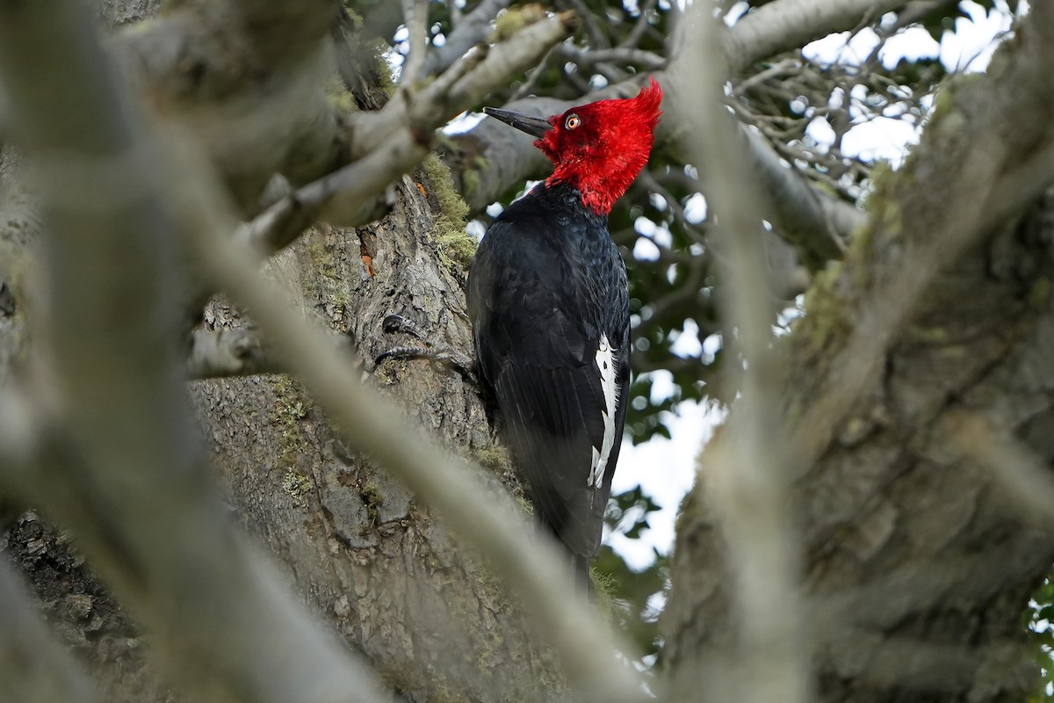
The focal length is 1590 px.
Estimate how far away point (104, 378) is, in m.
0.62
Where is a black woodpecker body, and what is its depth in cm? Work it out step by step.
Location: (565, 312)
Edges: (578, 577), (581, 105)
Size in the image = √((581 - 578)² + (577 - 105)²) = 472 px
Physical size ≈ 36.0 cm
Distance = focal length · physical size / size in the image = 1590 · 36.0 / 472 = 121.3 cm
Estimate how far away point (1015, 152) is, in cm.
69.2
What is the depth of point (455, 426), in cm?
107.4
